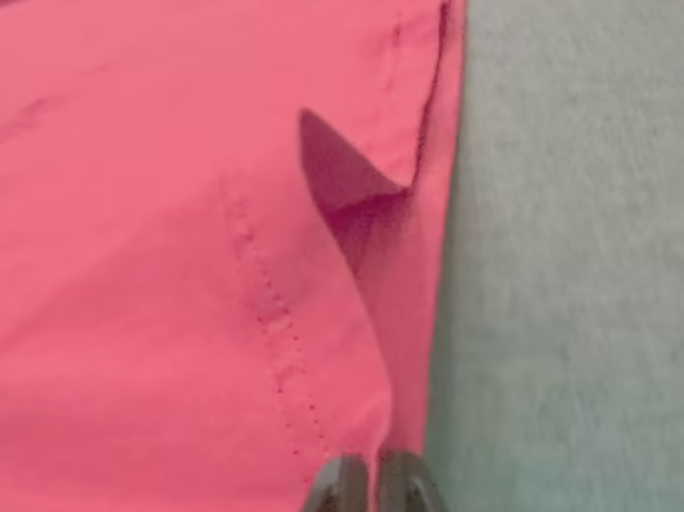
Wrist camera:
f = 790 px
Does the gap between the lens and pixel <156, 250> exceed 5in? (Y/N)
Y
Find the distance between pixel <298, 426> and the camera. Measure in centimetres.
Its depth is about 13.8cm.
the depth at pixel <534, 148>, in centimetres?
The camera is 21.0cm from pixel <534, 148>.
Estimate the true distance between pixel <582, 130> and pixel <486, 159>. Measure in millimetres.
Approximately 28mm.
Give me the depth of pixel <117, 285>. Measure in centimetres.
Its depth is about 17.4cm.
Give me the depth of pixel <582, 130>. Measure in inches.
Depth: 8.4in.
